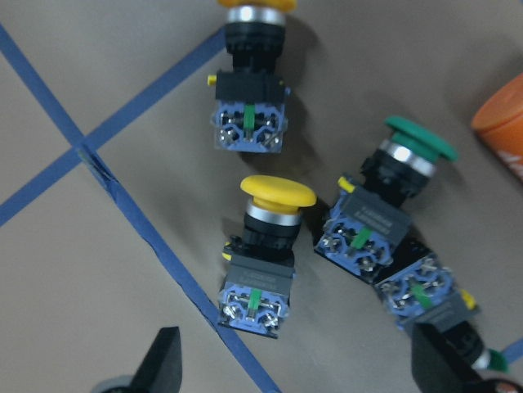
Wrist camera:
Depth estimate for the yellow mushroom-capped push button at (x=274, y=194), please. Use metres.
0.178 metres
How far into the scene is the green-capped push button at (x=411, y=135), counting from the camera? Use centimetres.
17.3 centimetres
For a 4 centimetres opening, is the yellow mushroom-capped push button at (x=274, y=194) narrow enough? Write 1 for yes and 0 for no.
1
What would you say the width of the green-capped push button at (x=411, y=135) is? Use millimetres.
12 millimetres
